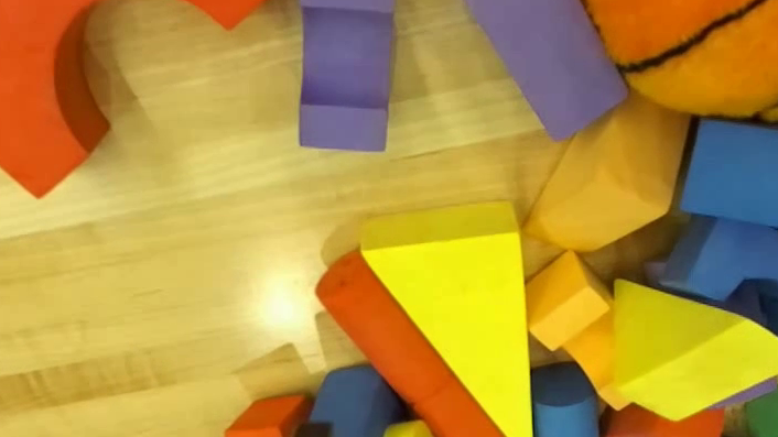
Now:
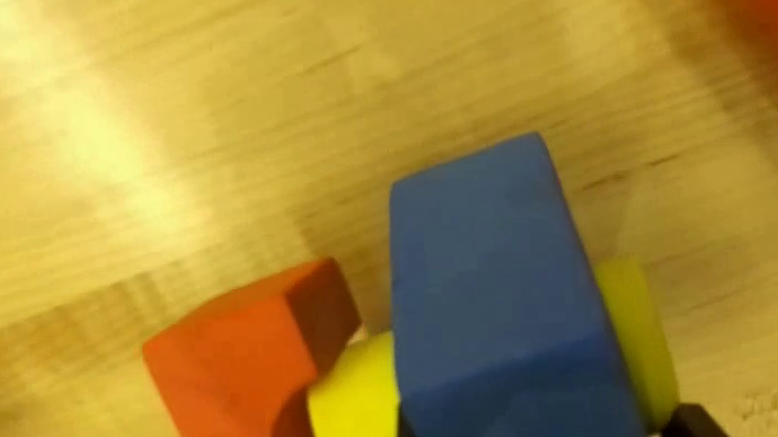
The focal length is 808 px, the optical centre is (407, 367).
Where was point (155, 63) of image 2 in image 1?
[58, 283]
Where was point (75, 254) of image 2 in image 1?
[1, 358]
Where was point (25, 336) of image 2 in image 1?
out of view
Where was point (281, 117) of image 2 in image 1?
[123, 315]
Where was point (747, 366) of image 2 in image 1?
out of view
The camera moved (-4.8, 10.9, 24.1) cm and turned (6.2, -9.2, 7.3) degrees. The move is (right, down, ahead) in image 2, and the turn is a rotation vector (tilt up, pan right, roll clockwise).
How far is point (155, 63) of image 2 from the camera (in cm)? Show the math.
Match in image 1: (58, 283)
Lens distortion: small
Corrected for the turn = (58, 283) rotated by (-6.2, 9.2, -7.3) degrees = (202, 407)
Shift in y = 407 − 63 = 344 px
Pixels from centre = 407 − 367 = 40 px
Depth = (focal length × move down − pixels from centre × move ahead) / shift = (808 × 10.9 − 40 × 24.1) / 344 = (8807.2 − 964) / 344 = 7843.2 / 344 = 22.8 cm
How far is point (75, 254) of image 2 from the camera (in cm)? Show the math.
Match in image 1: (1, 358)
Lens distortion: small
Corrected for the turn = (1, 358) rotated by (-6.2, 9.2, -7.3) degrees = (157, 484)
Shift in y = 484 − 254 = 230 px
Pixels from centre = 484 − 367 = 117 px
Depth = (focal length × move down − pixels from centre × move ahead) / shift = (808 × 10.9 − 117 × 24.1) / 230 = (8807.2 − 2819.7) / 230 = 5987.5 / 230 = 26.0 cm
